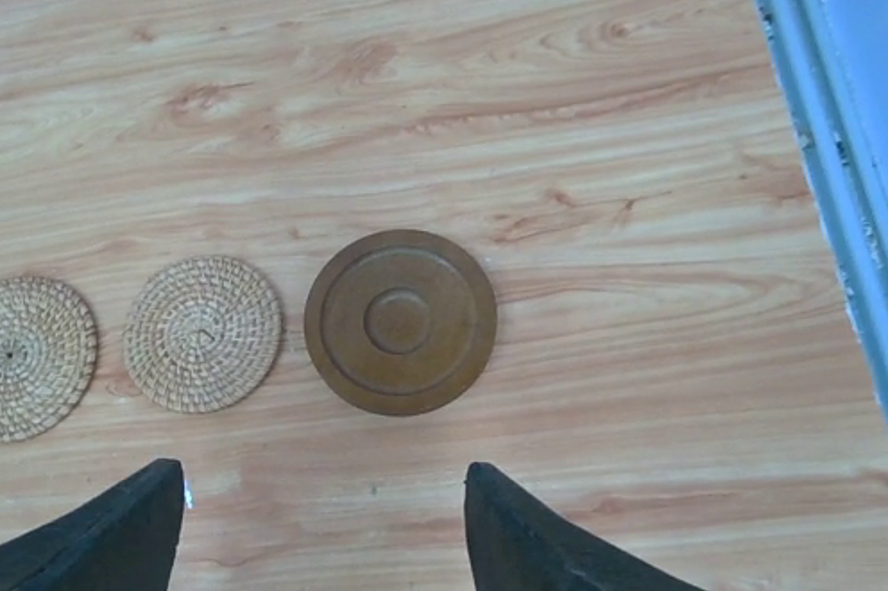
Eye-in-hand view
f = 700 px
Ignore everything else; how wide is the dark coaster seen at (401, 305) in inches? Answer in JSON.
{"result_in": 4.3}
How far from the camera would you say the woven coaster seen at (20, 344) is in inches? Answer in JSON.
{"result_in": 16.8}
